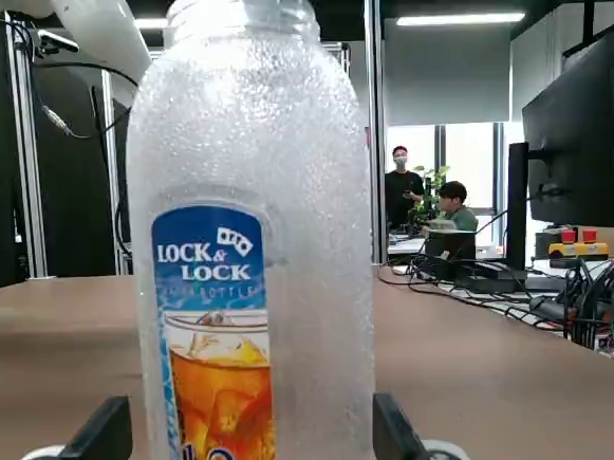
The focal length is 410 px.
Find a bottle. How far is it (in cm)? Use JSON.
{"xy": [248, 173], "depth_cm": 11.6}
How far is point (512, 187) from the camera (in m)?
0.899
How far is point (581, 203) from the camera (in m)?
0.778
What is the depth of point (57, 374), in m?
0.462
